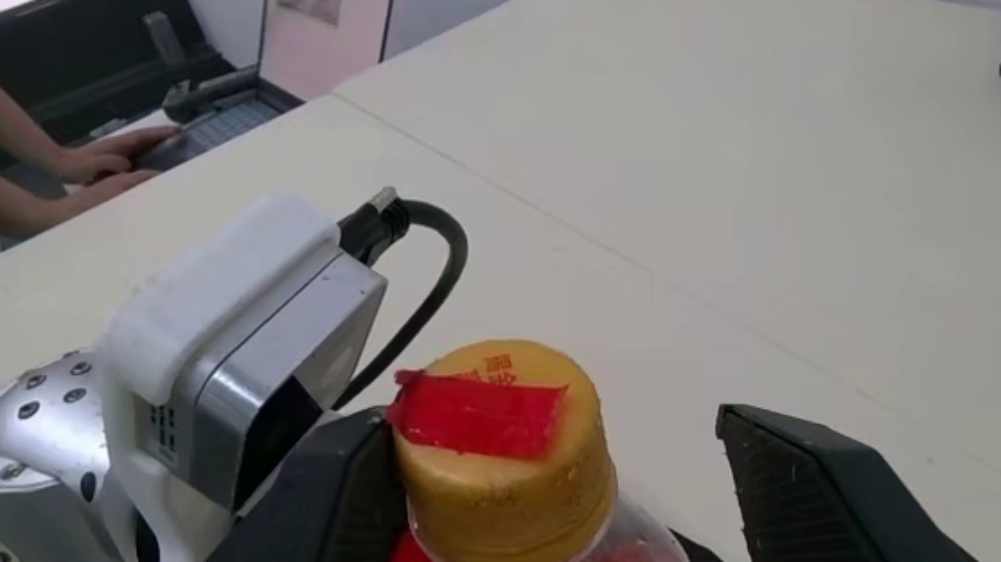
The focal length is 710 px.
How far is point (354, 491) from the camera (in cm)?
7.6
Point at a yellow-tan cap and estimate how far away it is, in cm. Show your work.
Position in the image: (511, 512)
Edge pixels: (404, 481), (605, 439)
Span in the image = √((605 − 404)² + (481 − 439)²) = 205 px
True span ≈ 2.6 cm
Depth = focal length × true span / span in the image = 710 × 2.6 / 205 = 9.0 cm
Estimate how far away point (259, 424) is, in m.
0.117
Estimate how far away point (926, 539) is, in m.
0.066
